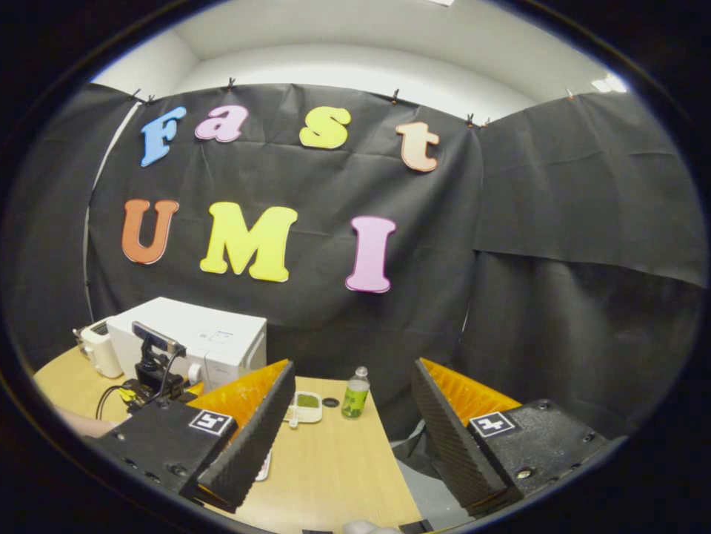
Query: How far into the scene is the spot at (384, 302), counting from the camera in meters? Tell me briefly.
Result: 0.921 m, roughly.
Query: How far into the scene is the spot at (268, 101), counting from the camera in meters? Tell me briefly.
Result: 0.782 m, roughly.
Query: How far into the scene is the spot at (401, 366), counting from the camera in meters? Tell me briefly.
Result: 0.947 m, roughly.
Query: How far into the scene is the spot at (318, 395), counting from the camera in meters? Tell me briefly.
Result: 0.656 m, roughly.
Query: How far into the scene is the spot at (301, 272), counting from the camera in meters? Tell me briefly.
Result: 0.883 m, roughly.
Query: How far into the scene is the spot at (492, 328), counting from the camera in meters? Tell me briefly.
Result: 0.768 m, roughly.
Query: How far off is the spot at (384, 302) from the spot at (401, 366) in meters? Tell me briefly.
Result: Around 0.346 m.
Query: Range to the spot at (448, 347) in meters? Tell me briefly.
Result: Roughly 0.952 m from the viewpoint.
